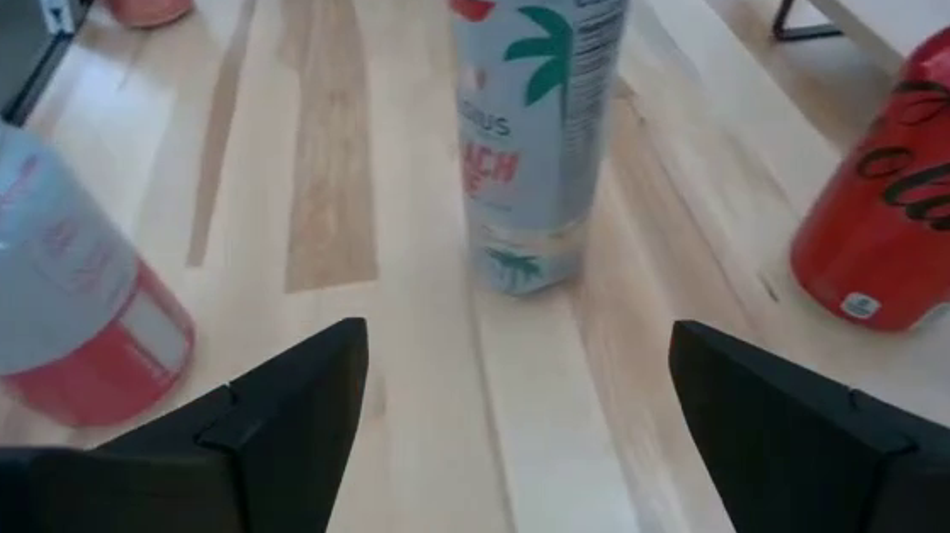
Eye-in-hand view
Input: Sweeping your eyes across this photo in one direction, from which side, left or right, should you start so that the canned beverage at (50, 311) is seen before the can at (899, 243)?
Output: Left
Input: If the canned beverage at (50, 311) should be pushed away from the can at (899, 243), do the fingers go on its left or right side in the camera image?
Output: Right
